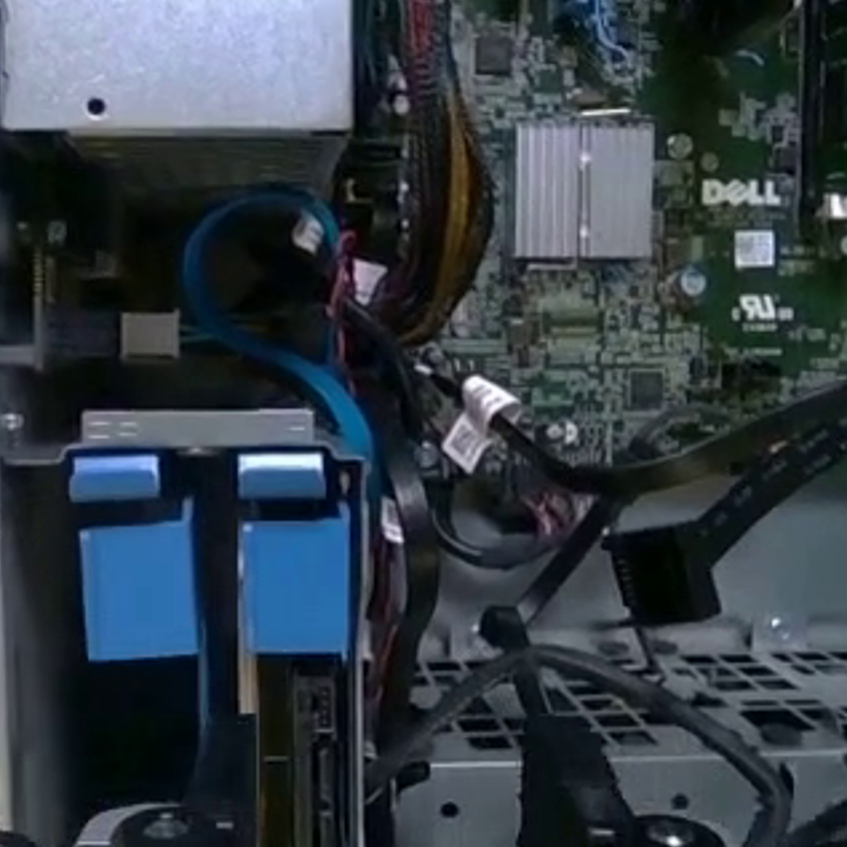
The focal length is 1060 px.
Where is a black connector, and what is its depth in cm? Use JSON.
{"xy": [661, 562], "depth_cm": 15.2}
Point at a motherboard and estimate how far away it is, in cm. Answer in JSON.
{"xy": [816, 118], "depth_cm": 32.9}
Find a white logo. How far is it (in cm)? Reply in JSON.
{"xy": [720, 193], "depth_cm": 33.7}
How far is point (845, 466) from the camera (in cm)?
35.3
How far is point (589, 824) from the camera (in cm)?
11.7
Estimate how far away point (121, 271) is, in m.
0.249
